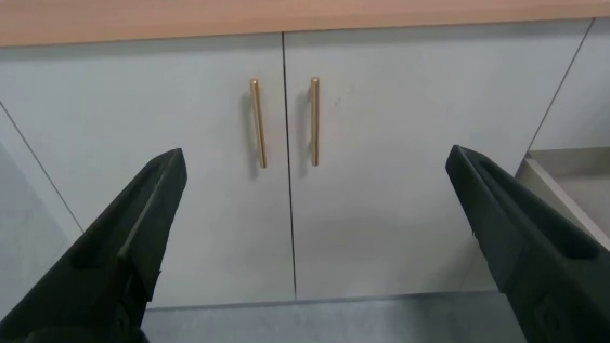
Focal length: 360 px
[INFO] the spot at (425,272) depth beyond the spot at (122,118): 35.9 cm.
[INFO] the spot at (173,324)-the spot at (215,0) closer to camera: The spot at (215,0).
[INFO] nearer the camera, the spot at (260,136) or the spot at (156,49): The spot at (156,49).
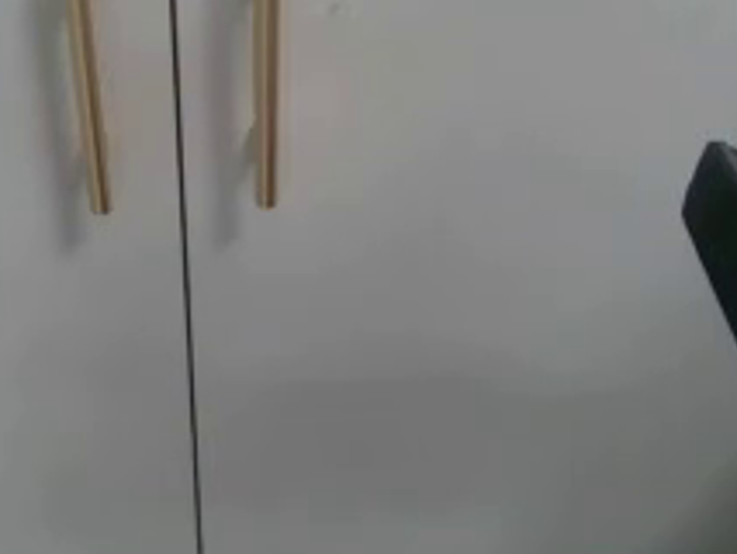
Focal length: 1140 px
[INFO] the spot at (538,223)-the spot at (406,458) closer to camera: The spot at (538,223).
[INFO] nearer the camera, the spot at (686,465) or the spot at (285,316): The spot at (285,316).
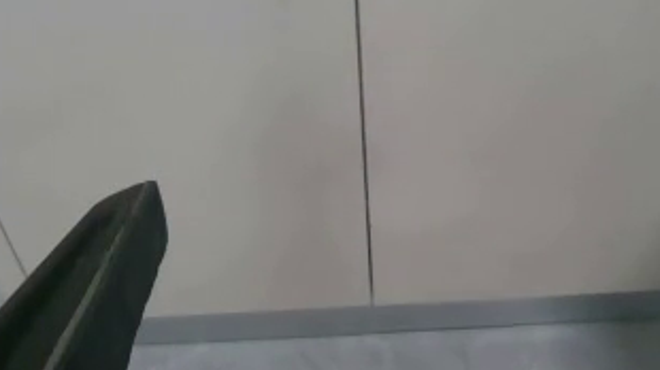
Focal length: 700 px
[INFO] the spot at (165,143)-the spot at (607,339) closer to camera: The spot at (165,143).
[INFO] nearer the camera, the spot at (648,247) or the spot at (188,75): The spot at (188,75).
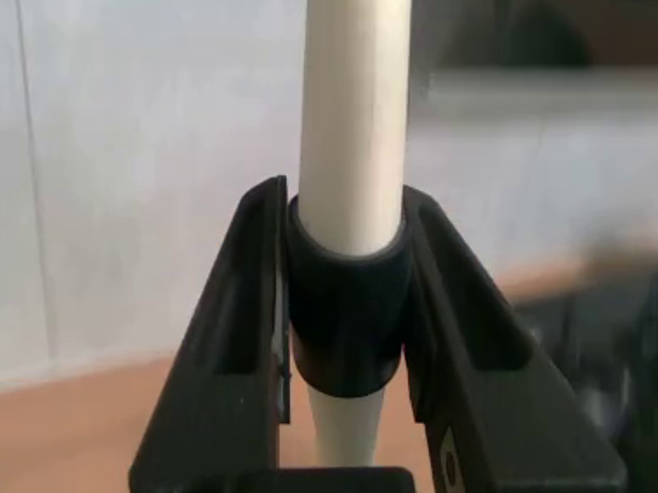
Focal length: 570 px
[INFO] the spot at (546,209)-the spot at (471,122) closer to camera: The spot at (471,122).
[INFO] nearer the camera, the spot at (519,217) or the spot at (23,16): The spot at (23,16).
